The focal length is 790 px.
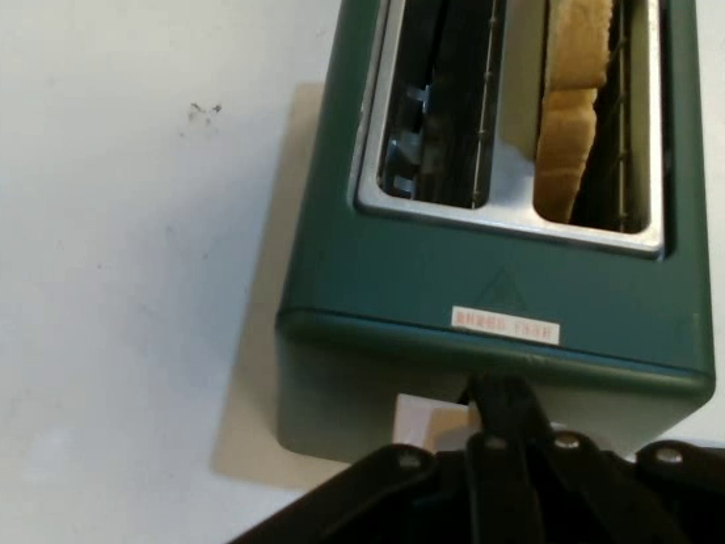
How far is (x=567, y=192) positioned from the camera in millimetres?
254

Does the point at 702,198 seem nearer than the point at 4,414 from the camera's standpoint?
Yes

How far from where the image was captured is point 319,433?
309mm

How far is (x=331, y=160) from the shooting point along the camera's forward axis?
0.243 metres

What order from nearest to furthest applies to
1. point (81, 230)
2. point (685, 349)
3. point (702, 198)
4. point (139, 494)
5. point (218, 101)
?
point (685, 349), point (702, 198), point (139, 494), point (81, 230), point (218, 101)

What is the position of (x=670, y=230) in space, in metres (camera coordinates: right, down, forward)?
(0.092, -0.013, 0.240)

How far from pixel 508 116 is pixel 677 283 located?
7.3 centimetres

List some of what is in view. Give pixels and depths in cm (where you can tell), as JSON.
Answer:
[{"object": "lever", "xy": [426, 421]}, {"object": "bread", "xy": [574, 85], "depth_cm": 22.5}]

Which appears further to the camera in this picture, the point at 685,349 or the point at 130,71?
the point at 130,71

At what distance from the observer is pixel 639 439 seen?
252 millimetres

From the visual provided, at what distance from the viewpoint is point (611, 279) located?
0.229 metres

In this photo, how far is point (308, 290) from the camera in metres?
0.223

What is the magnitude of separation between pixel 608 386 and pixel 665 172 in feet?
0.249

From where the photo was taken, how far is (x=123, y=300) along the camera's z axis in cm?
38.5

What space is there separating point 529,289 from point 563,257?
1.5 cm

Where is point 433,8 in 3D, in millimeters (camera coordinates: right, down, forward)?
(30, -112, 339)

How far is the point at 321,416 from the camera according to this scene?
0.938ft

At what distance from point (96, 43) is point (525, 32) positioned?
280mm
